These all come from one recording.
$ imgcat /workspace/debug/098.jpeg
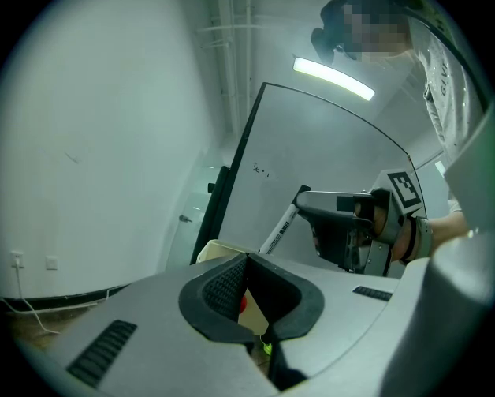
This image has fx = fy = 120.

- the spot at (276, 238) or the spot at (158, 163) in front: The spot at (276, 238)
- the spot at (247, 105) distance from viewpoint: 2261 millimeters
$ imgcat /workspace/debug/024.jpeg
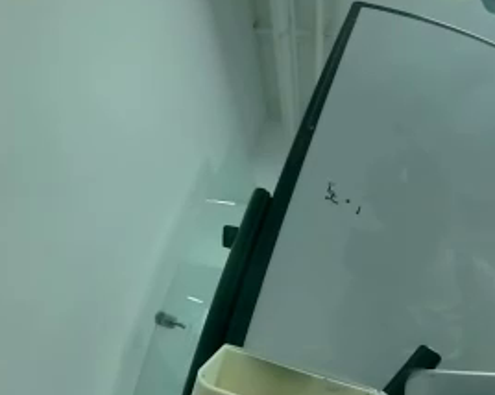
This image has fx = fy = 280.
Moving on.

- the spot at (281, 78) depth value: 2860 millimeters
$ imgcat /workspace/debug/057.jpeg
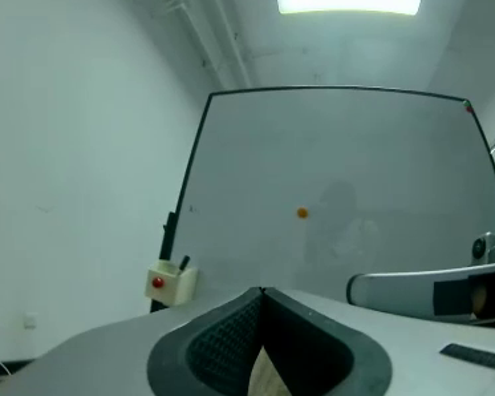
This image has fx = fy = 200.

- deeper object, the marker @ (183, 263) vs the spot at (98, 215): The spot at (98, 215)
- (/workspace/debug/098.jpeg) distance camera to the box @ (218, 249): 185 millimeters
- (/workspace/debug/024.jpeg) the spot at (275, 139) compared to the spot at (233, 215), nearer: The spot at (233, 215)
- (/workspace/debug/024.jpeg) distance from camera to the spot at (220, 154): 2595 millimeters
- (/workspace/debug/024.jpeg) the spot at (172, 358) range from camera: 1832 millimeters
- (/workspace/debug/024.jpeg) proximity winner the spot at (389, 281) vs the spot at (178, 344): The spot at (389, 281)
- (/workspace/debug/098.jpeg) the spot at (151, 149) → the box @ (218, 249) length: 1487 millimeters
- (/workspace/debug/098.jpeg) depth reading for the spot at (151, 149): 1059 millimeters
